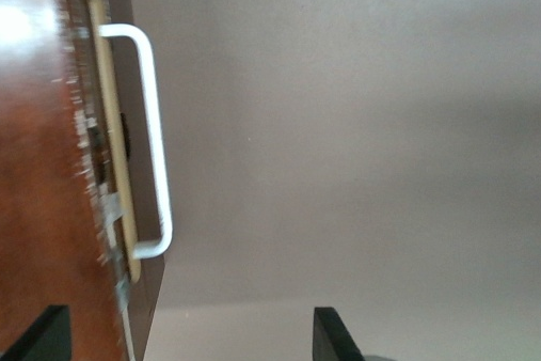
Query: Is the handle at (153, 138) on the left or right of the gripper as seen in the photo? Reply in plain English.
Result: Pretty sure it's left.
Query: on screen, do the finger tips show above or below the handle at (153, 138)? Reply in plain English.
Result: The finger tips appear below the handle at (153, 138) in the picture.
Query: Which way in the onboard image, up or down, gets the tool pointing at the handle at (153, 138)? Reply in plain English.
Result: It has to go up to point at the handle at (153, 138).
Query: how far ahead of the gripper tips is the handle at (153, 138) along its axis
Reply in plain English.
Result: The handle at (153, 138) is 5.2 in ahead.
